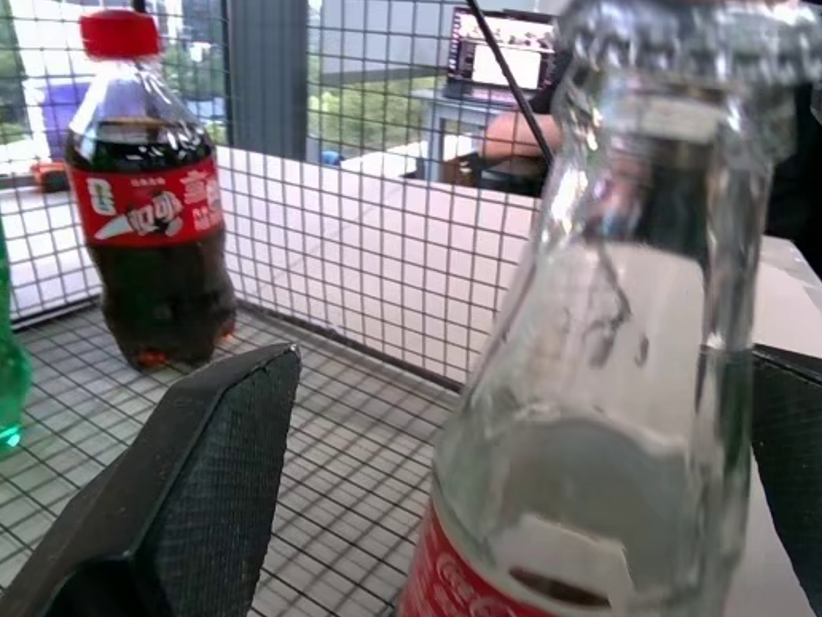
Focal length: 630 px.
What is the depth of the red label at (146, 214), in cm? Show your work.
True span ≈ 3.1 cm
Opposite edges: (144, 174), (149, 245)
Apparent span = √((149 - 144)² + (245 - 174)²) = 71 px
Distance from the camera = focal length · true span / apparent span = 630 · 3.1 / 71 = 27.5 cm
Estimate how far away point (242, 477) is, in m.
0.074
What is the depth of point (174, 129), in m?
0.271
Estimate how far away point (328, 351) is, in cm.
32.9
